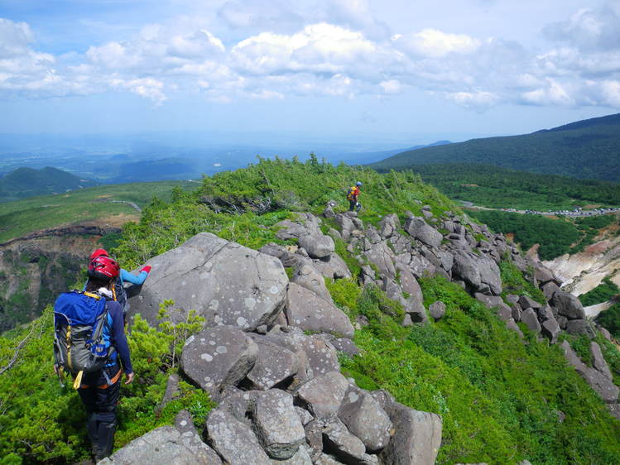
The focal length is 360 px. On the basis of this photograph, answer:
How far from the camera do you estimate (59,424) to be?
20.6ft

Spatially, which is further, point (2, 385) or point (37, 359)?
point (37, 359)

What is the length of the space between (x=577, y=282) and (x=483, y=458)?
6208cm

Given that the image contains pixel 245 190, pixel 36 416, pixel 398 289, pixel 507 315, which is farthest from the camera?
pixel 245 190

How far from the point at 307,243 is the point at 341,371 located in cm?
777

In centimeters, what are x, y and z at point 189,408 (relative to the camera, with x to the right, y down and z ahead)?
(-231, 339, 696)

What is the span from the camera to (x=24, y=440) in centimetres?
584

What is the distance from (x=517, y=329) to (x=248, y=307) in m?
18.3

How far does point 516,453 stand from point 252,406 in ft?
30.1

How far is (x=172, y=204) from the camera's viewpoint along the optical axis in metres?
30.1

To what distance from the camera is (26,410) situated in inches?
242

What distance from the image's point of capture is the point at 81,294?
224 inches

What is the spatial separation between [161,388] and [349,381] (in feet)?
15.3

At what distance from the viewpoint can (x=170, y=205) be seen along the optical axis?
2959 cm

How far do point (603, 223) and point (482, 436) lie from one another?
8345cm

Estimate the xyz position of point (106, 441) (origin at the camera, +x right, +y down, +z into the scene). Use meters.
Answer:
(-3.52, 3.61, 6.24)

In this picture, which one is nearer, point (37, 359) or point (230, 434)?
point (230, 434)

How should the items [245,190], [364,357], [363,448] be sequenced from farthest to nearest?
[245,190]
[364,357]
[363,448]

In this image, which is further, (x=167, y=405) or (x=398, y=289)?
(x=398, y=289)

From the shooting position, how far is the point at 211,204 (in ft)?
101

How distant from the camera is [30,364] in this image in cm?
709

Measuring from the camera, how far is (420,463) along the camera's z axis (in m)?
7.74

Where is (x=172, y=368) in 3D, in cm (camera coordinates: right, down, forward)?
(-292, 289, 768)
